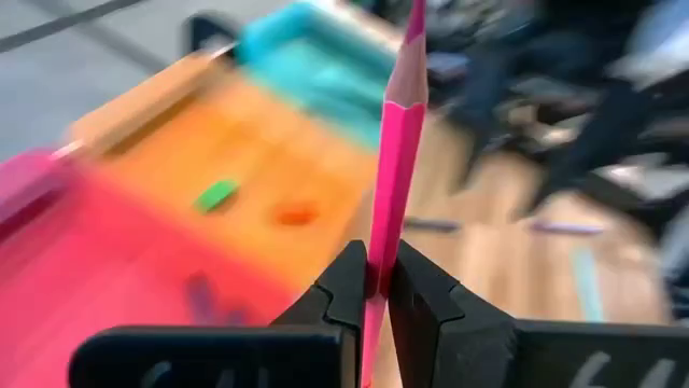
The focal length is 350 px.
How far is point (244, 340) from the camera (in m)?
0.04
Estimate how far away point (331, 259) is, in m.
0.38
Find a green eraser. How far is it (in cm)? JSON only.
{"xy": [221, 190], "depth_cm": 37.9}
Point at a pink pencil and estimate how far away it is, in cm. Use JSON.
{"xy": [385, 235], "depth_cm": 8.1}
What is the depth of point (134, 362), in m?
0.04
